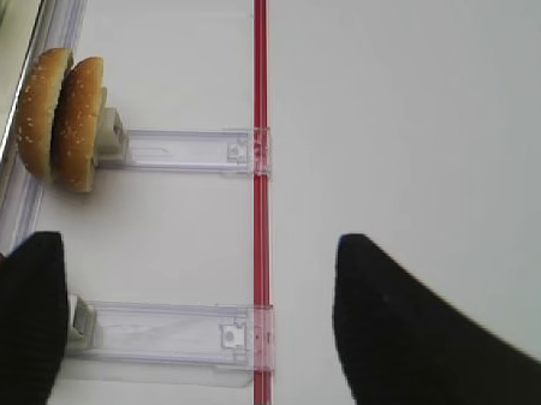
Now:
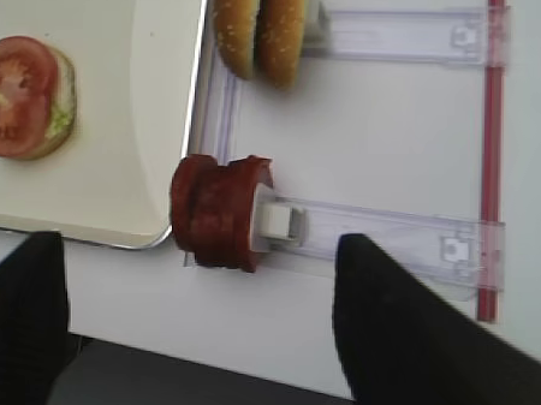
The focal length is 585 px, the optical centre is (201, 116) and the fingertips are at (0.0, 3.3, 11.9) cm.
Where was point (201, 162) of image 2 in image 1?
out of view
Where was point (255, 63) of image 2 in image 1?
[52, 155]
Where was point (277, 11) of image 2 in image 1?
[74, 109]
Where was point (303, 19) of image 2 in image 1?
[96, 115]
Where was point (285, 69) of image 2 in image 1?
[80, 160]
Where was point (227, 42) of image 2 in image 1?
[26, 134]
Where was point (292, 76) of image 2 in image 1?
[87, 169]
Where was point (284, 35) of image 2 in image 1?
[79, 128]
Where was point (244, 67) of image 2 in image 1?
[41, 159]
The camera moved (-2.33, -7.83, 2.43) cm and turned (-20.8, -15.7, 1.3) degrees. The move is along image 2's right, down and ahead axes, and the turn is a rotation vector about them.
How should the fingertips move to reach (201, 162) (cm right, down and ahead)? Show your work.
Same point in image 1: out of view, so can't triangulate
Estimated depth ≈ 34.8 cm
Right of the camera = (x - centre x) · depth / focal length = (201 - 201) · 34.8 / 585 = 0.0 cm
Down from the camera = (y - centre y) · depth / focal length = (162 - 116) · 34.8 / 585 = 2.7 cm
From the fingertips = (right, down, depth) - fingertips = (0.0, 2.7, 34.8) - (0.0, 3.3, 11.9) = (0.0, -0.6, 22.9) cm
If I closed now, would that point be between the fingertips? no
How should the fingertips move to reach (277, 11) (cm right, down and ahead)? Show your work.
Same point in image 1: (74, 109)
Lens distortion: small
Corrected for the turn = (74, 109) rotated by (20.8, 15.7, -1.3) degrees = (232, -112)
Parallax in y = -112 - 11 = -123 px
Pixels from centre = -112 - 116 = -228 px
Depth = (focal length · move down - pixels from centre · move ahead) / parallax = (585 · (-7.83) - (-228) · 2.43) / (-123) = (-4580.55 - (-554.04)) / (-123) = -4026.51 / (-123) = 32.7 cm
Right of the camera = (x - centre x) · depth / focal length = (277 - 201) · 32.7 / 585 = 4.2 cm
Down from the camera = (y - centre y) · depth / focal length = (11 - 116) · 32.7 / 585 = -5.9 cm
From the fingertips = (right, down, depth) - fingertips = (4.2, -5.9, 32.7) - (0.0, 3.3, 11.9) = (4.2, -9.2, 20.8) cm
If I closed now, would that point be between the fingertips? no
